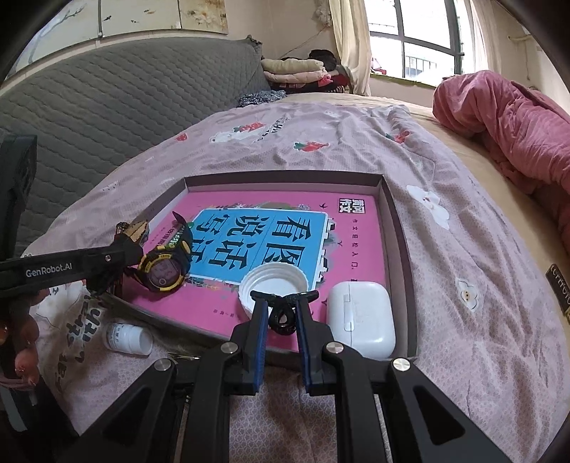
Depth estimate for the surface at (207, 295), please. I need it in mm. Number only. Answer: 177
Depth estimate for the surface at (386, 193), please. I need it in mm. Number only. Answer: 224
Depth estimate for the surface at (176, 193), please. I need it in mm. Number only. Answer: 311
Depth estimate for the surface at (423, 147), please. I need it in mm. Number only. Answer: 352
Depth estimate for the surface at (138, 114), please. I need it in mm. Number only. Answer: 588
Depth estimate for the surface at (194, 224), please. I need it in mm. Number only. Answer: 263
